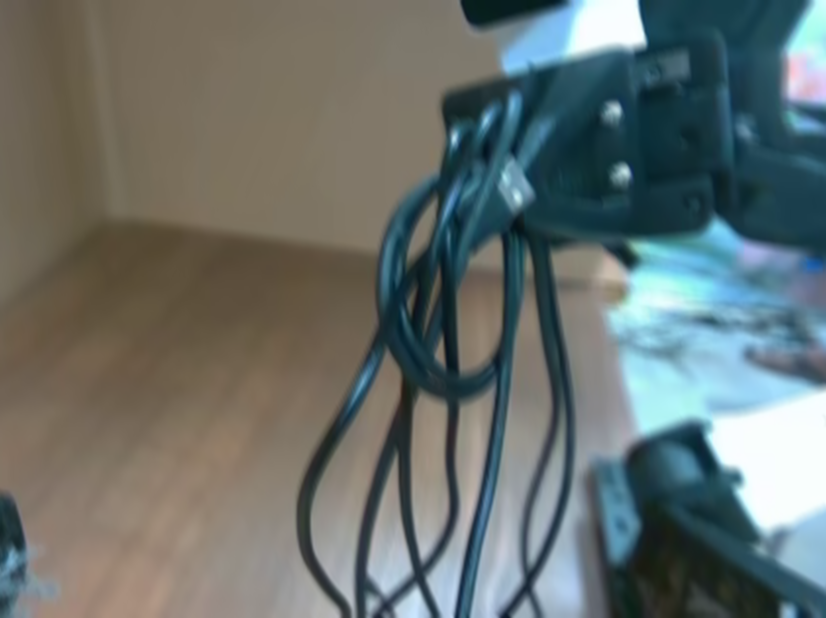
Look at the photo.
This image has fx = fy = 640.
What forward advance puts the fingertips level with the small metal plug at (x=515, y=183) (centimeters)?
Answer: 12.0 centimetres
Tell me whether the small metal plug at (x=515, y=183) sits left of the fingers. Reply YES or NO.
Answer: NO
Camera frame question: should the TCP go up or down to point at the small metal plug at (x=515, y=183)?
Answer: up
